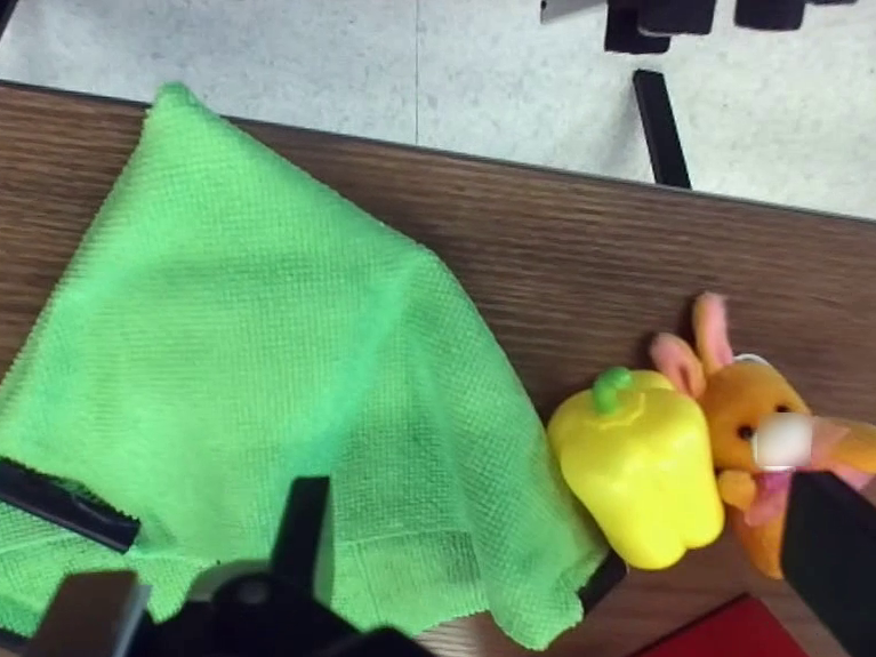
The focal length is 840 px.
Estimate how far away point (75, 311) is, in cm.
24.0
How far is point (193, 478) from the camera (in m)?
0.261
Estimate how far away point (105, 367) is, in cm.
24.9
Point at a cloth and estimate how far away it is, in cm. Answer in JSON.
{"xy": [262, 350], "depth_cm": 24.7}
